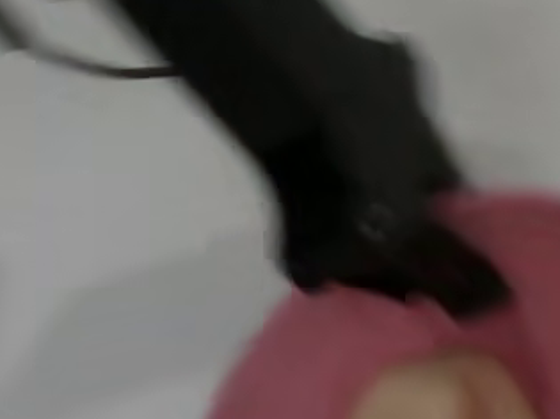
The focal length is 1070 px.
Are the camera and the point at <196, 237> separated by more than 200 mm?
yes
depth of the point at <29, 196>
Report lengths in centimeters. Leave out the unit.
49
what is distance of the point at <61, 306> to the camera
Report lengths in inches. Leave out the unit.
18
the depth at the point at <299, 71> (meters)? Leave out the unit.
0.28
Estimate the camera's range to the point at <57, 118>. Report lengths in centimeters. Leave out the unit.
52
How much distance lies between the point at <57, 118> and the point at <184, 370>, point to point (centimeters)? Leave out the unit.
17
